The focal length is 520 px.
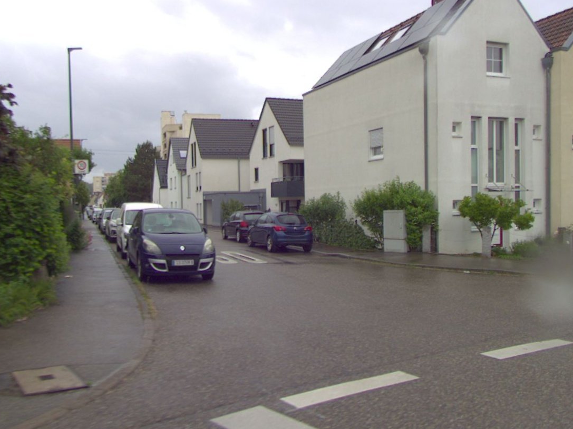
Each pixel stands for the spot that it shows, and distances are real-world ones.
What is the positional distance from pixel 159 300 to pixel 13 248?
257 centimetres

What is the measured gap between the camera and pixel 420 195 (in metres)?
18.7

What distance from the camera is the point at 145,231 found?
11.9 metres

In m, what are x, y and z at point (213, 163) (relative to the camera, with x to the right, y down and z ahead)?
(-6.46, -4.33, 45.70)

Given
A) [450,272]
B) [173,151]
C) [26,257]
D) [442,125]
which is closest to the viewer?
[26,257]

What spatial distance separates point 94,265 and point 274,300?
6200mm

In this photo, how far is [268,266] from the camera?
14879mm

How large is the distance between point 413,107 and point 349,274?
30.4 ft

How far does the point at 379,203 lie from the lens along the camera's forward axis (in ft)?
64.4

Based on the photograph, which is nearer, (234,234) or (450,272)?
(450,272)

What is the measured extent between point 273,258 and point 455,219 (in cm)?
692

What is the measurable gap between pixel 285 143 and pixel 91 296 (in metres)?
29.8

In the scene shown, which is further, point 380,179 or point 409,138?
point 380,179

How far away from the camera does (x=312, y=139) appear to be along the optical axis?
27.3m

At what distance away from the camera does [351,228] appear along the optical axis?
69.2 ft

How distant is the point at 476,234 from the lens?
785 inches

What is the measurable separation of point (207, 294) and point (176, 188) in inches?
1941

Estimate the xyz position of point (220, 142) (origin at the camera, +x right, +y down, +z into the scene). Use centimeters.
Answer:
(-604, -629, 4706)

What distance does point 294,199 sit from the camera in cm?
3844

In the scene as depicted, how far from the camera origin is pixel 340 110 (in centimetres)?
2489

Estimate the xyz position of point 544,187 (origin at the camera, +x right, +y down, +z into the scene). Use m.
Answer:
(9.82, -0.99, 21.31)

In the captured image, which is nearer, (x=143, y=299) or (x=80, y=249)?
(x=143, y=299)

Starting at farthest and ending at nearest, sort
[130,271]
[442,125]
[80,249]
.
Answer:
1. [442,125]
2. [80,249]
3. [130,271]
